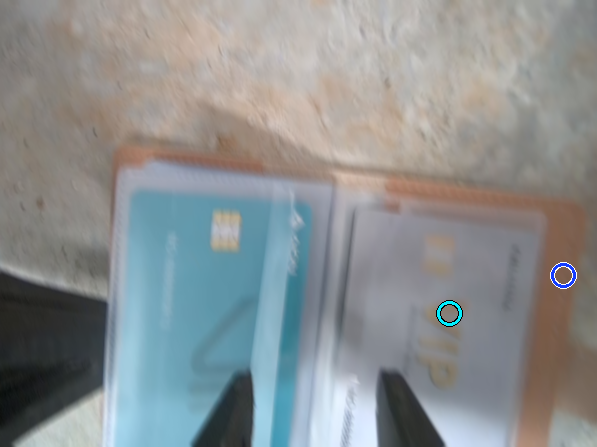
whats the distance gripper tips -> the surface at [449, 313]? About 2.0 inches straight-line.
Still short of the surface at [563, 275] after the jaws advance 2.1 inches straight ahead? No.
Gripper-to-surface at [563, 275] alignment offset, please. You'd go 3.1 inches to the right and 0.4 inches up.
